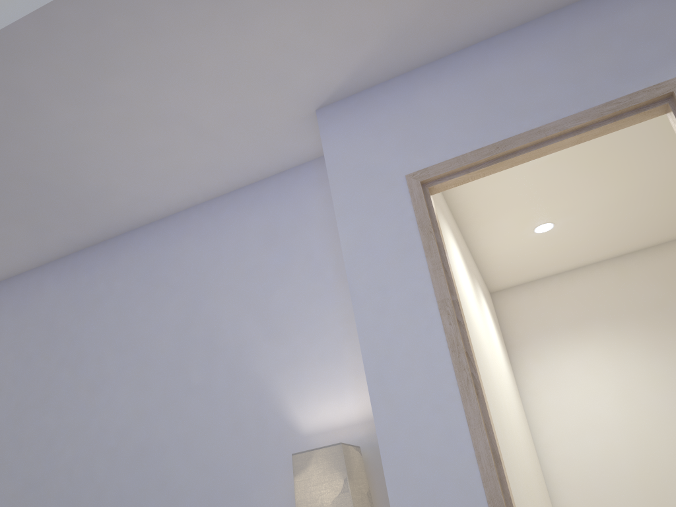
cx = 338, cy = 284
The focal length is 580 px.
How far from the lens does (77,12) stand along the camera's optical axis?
181 cm

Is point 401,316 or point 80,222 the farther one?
point 80,222

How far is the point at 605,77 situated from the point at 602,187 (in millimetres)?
1589

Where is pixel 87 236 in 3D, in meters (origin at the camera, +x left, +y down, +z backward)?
(1.28, -0.25, -2.99)

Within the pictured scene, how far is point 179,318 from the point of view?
8.87ft

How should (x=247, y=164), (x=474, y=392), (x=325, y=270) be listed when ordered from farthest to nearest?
(x=247, y=164), (x=325, y=270), (x=474, y=392)

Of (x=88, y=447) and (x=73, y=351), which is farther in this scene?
(x=73, y=351)

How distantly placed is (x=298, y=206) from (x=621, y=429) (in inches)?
115

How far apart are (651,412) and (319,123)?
320 cm

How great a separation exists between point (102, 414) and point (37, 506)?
501 millimetres

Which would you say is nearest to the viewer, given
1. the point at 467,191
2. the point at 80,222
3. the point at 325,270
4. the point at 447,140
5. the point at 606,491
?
the point at 447,140

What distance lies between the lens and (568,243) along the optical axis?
409 cm

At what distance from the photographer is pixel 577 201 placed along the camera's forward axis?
3.52 m

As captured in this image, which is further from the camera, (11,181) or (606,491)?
(606,491)

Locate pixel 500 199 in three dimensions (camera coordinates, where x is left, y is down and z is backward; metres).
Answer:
(-0.93, -0.49, -3.34)

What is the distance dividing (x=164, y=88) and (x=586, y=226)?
2.88 metres

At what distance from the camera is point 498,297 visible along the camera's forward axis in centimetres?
471

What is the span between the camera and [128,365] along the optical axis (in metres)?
2.73

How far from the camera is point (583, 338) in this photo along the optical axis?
4.37 m

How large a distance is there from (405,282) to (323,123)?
791mm

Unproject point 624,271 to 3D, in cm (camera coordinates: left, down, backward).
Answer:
(-216, -10, -441)

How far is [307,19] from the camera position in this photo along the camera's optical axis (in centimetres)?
198

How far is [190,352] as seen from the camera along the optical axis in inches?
103
